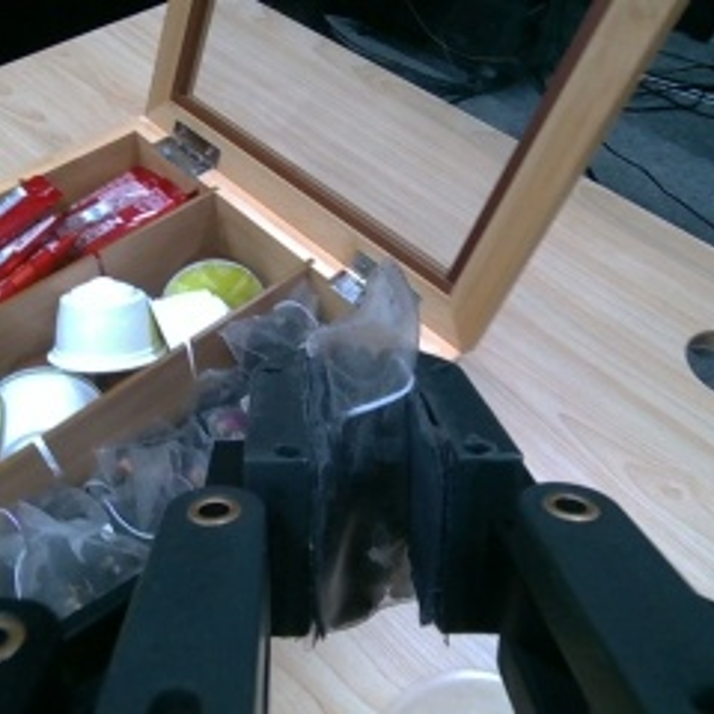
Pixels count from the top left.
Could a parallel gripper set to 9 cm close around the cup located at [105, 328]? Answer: yes
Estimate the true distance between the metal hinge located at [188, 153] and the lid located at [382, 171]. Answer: 11.3 cm
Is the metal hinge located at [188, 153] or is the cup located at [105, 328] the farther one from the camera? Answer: the metal hinge
